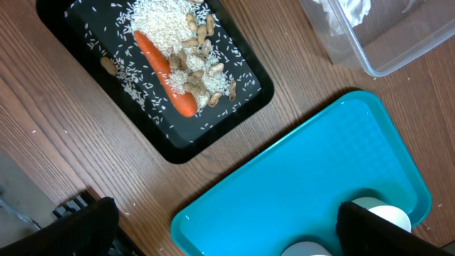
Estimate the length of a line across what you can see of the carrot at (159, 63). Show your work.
Physical span ≈ 13.5 cm
Opposite edges: (137, 30), (193, 114)
Apparent span = √((193 - 137)² + (114 - 30)²) = 101 px
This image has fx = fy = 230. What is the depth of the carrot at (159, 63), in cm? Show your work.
Distance = focal length · physical span / apparent span = 230 · 13.5 / 101 = 30.7 cm
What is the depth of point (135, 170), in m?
0.375
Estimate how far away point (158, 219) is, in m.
0.403
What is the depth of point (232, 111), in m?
0.358
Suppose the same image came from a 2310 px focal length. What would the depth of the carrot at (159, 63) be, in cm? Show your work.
Distance = focal length · physical span / apparent span = 2310 · 13.5 / 101 = 308.8 cm
